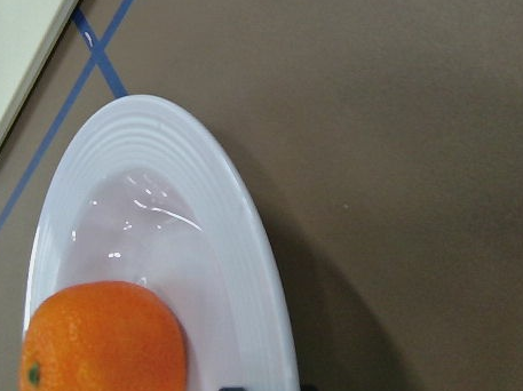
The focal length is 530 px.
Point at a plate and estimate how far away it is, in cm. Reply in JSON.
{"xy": [148, 206], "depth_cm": 23.1}
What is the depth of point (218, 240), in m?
0.160
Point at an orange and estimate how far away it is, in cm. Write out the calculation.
Position in the image: (102, 344)
Edge pixels: (23, 344), (183, 344)
Size in pixels = 183 − 23 = 160 px
Real size ≈ 6.1 cm
Depth = focal length × real size ÷ size in pixels = 530 × 6.1 ÷ 160 = 20.2 cm
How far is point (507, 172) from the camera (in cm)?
16.0
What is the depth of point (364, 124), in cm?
19.8
